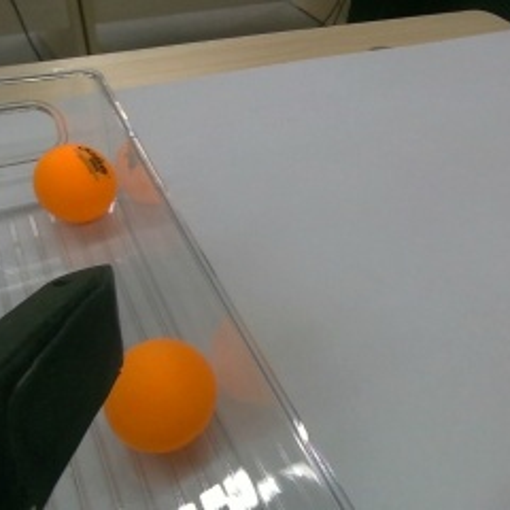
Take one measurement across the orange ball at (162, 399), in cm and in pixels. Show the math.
True size ≈ 3.8 cm
Edge pixels: (142, 449), (185, 343)
Size in the image = √((185 - 142)² + (449 - 343)²) = 114 px
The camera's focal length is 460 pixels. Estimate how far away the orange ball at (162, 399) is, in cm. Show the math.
Distance = focal length · true size / size in the image = 460 · 3.8 / 114 = 15.3 cm
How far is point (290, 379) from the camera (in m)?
0.20
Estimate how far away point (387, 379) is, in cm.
20.9
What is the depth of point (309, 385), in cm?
20.1
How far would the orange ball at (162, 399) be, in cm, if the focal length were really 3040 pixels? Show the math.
Distance = focal length · true size / size in the image = 3040 · 3.8 / 114 = 101.3 cm
